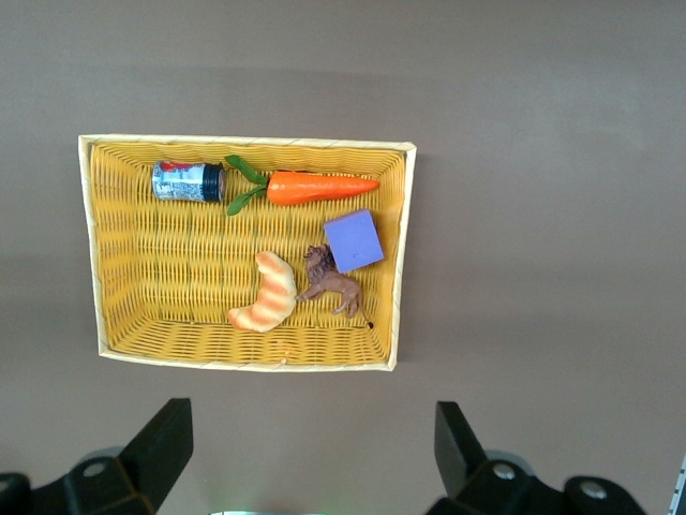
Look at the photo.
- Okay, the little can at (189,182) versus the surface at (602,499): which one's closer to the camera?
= surface at (602,499)
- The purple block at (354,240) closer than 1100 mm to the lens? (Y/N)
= Y
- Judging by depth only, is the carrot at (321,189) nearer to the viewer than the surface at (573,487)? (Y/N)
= N
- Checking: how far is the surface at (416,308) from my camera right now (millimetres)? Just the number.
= 595
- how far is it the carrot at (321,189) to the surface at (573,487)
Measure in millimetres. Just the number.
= 458
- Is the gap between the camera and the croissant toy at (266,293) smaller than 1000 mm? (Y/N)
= Y
